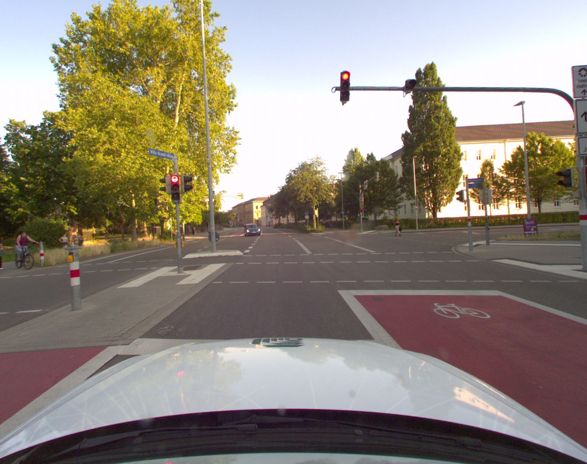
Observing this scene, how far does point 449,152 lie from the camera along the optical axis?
127 ft

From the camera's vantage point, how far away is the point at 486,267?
10.7m

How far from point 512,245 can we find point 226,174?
3236 centimetres

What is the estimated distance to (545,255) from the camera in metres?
12.5

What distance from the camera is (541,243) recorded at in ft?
56.3

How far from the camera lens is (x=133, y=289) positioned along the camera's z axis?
756 cm

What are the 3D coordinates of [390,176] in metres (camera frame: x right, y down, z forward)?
(13.90, -8.02, 45.98)

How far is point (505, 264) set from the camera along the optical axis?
1125 centimetres

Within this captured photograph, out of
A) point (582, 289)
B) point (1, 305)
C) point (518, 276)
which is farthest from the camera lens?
point (518, 276)

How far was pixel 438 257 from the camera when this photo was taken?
1329 cm

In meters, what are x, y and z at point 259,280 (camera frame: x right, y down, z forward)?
(-0.97, 1.27, 8.41)

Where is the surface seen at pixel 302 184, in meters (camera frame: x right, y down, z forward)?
(1.07, -6.57, 43.33)

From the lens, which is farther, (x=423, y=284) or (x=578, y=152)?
(x=578, y=152)

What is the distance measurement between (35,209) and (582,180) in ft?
175

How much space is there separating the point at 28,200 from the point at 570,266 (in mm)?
52644

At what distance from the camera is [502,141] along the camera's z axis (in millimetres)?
53347

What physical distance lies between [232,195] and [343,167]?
2358cm

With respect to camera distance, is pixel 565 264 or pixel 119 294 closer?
pixel 119 294

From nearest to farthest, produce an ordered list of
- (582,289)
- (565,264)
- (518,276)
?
(582,289) < (518,276) < (565,264)

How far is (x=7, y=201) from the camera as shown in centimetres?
4245

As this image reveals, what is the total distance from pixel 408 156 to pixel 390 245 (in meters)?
27.2

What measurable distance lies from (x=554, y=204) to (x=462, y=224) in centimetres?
2793

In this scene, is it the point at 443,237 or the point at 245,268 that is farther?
the point at 443,237
